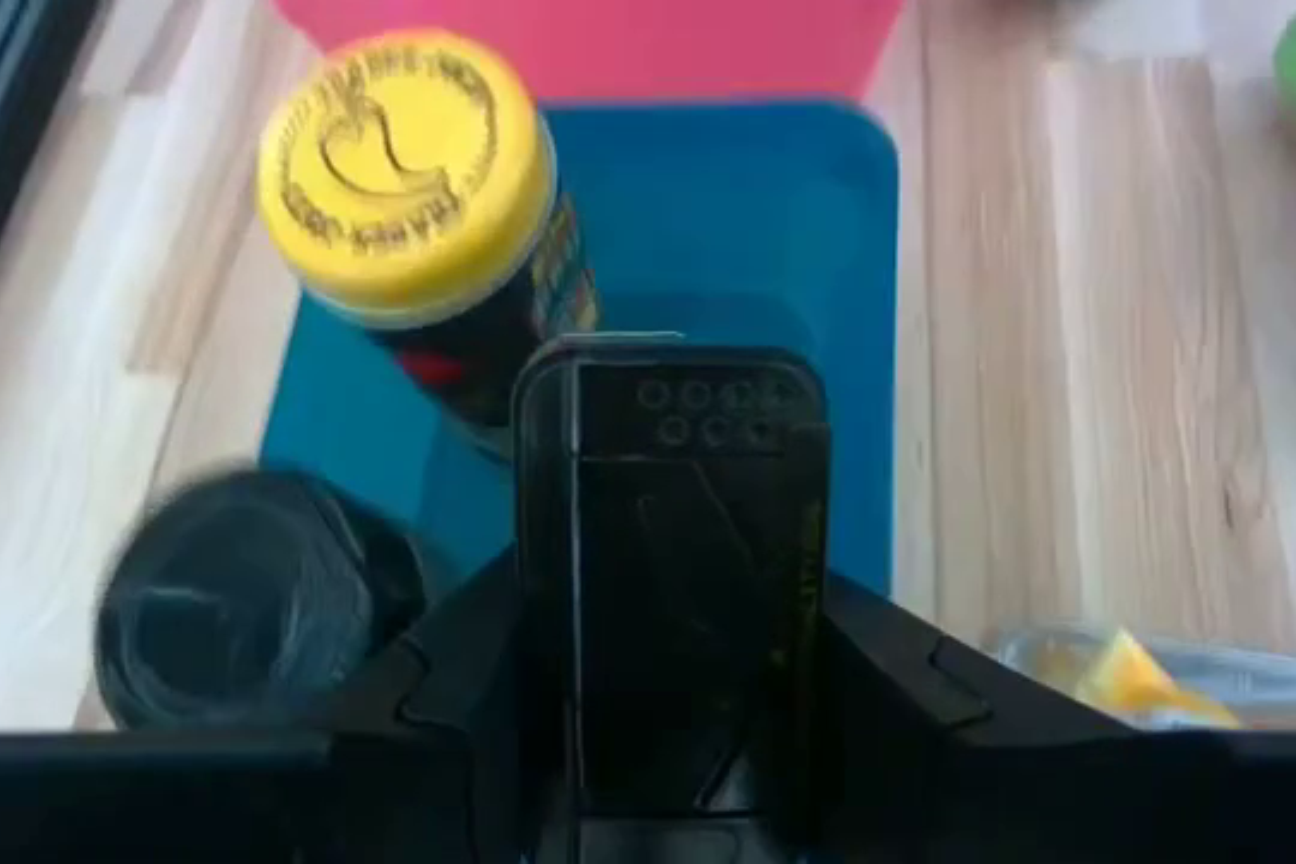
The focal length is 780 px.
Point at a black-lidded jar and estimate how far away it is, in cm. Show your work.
Position in the image: (253, 630)
Endpoints: (101, 602), (424, 584)
Size in the image = sqrt((424 - 101)**2 + (602 - 584)**2) = 324 px
Actual size ~ 4.6 cm
Depth = focal length * actual size / size in the image = 780 * 4.6 / 324 = 11.1 cm
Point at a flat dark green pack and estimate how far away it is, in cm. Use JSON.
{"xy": [685, 565], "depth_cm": 8.0}
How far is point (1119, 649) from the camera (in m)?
0.152
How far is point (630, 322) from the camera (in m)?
0.230
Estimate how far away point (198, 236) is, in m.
0.272
